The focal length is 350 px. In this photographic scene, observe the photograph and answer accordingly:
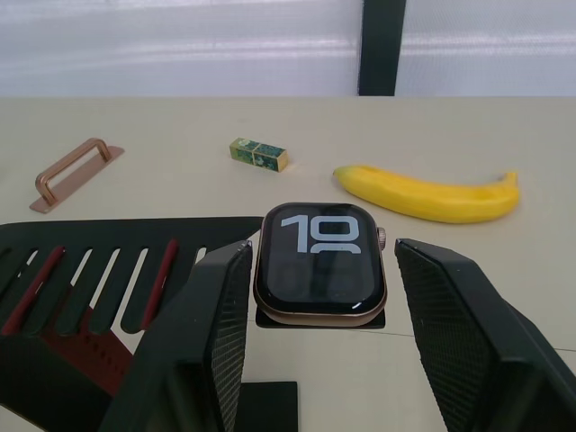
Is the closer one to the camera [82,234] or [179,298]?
[179,298]

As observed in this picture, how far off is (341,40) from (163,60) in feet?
1.19

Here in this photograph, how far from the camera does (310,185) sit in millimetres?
402

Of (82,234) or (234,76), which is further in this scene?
(234,76)

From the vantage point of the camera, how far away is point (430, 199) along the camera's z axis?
33.4 centimetres

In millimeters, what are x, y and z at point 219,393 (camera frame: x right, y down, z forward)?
(-12, 32, 62)

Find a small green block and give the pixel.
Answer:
[258,153]

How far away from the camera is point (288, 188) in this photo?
40.1 cm

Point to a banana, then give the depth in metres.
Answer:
(424, 195), 0.336 metres

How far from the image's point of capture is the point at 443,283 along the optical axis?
74 mm

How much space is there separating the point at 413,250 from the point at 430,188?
0.27 meters

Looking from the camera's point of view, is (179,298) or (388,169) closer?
(179,298)

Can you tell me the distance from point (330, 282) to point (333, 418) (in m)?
0.18

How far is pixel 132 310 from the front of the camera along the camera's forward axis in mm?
98

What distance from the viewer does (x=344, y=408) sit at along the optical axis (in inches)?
9.17

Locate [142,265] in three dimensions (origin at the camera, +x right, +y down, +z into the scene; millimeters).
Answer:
(-48, 18, 115)

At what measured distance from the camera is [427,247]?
93 mm

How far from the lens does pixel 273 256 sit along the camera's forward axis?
0.10m

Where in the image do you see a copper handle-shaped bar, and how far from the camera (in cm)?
(72,171), 44.4 cm

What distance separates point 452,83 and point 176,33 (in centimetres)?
53.5
